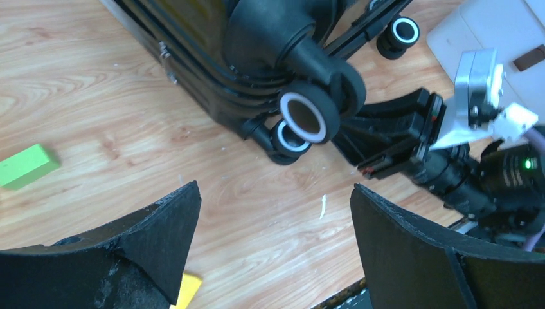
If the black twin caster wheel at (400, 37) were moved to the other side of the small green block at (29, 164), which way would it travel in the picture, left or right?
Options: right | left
left
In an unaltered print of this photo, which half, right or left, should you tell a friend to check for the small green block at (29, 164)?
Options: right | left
left
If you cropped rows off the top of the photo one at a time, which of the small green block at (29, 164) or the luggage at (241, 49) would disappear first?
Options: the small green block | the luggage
the luggage
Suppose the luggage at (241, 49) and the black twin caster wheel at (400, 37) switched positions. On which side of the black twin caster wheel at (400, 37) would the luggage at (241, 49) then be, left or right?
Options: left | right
right
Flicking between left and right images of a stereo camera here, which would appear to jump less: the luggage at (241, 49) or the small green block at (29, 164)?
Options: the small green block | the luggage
the small green block
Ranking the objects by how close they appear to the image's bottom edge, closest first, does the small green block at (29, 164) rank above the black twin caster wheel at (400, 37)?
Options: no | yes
yes
